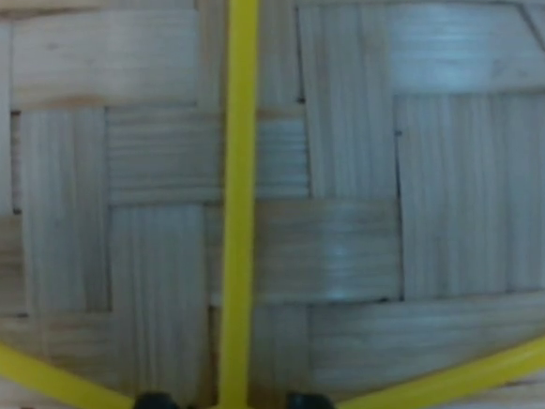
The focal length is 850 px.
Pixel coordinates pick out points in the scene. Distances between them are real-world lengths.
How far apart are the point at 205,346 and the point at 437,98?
4.8cm

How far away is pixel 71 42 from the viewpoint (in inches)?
4.66

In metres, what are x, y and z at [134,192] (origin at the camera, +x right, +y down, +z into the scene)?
(-0.020, -0.002, 0.120)

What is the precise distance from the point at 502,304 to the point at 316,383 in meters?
0.03

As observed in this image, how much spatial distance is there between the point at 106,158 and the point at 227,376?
35 mm

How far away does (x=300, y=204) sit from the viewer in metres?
0.12

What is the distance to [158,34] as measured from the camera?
118 millimetres

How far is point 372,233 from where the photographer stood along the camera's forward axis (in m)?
0.12

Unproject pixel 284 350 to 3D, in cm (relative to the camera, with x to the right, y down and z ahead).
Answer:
(0.2, 2.1, 12.0)

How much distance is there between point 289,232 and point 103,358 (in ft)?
0.10

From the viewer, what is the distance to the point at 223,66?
119mm

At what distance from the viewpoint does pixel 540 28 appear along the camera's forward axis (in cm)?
12.3

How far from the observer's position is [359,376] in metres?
0.12

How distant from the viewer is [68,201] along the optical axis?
0.389ft

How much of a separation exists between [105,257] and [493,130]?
5.8cm

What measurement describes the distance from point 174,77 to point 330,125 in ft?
0.07

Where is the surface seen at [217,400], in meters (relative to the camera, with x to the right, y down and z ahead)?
(-0.008, 0.028, 0.118)

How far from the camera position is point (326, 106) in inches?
4.73
